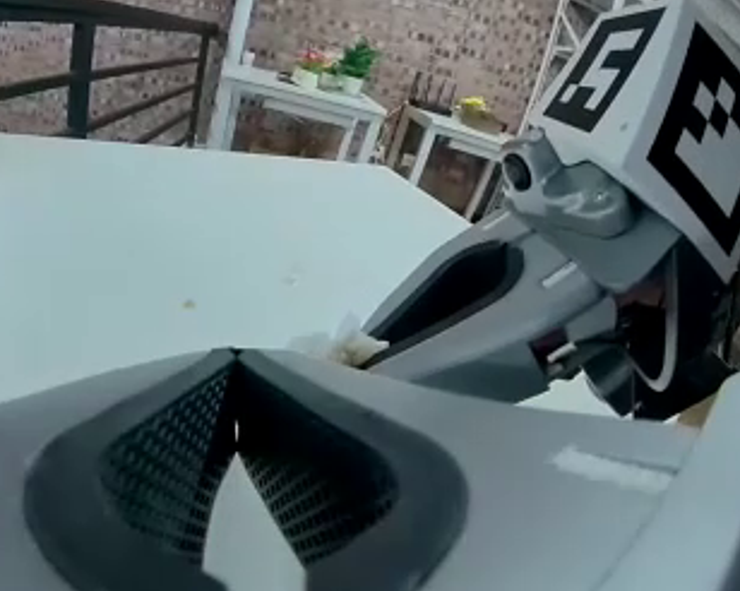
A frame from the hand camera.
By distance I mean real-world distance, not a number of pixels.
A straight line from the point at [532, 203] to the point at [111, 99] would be 2.9 m long.
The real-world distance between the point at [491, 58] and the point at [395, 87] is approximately 0.8 m.
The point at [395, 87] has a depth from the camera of 2.3 m.
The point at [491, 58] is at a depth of 2.4 m.
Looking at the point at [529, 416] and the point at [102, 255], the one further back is the point at [102, 255].
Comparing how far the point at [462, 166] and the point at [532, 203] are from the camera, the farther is the point at [462, 166].
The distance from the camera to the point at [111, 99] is 1.9 m.
